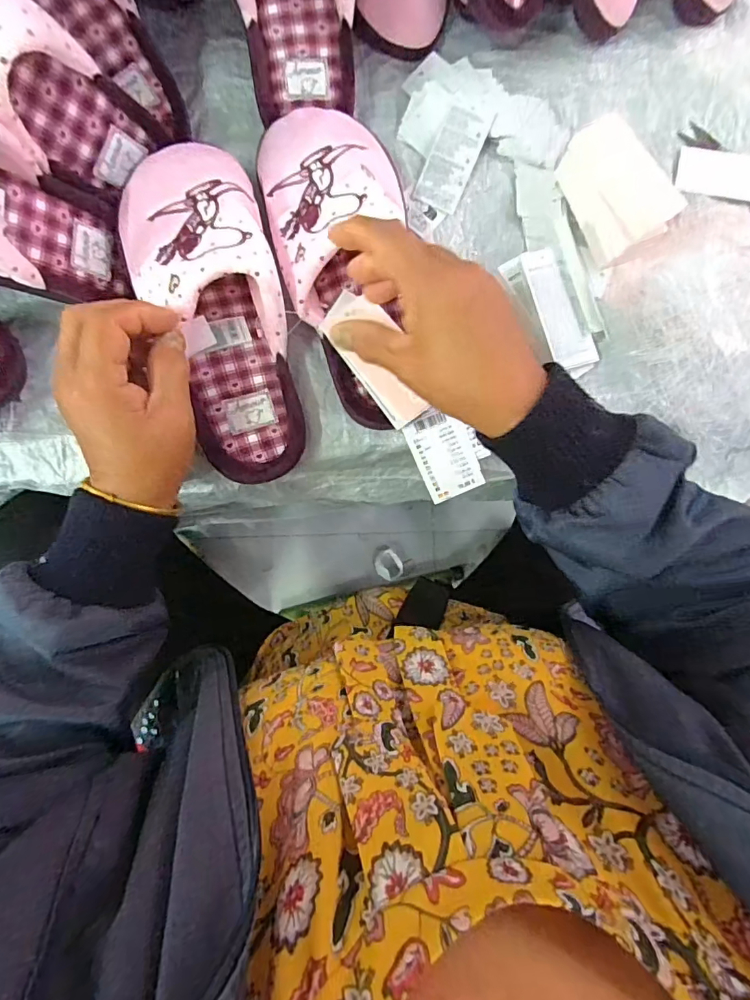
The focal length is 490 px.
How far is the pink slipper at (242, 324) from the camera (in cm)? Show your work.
Opposite edges: (166, 147), (266, 483)
True span parallel to the image plane ~ 23.6 cm
Span in pixels = sqrt((266 - 166)**2 + (483 - 147)**2) = 351 px
Depth = focal length * true span / span in pixels = 490 * 23.6 / 351 = 32.9 cm
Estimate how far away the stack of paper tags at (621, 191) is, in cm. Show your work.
Opposite edges: (580, 129), (650, 238)
True span parallel to the image plane ~ 10.7 cm
Span in pixels = sqrt((650 - 580)**2 + (238 - 129)**2) = 130 px
Depth = focal length * true span / span in pixels = 490 * 10.7 / 130 = 40.3 cm
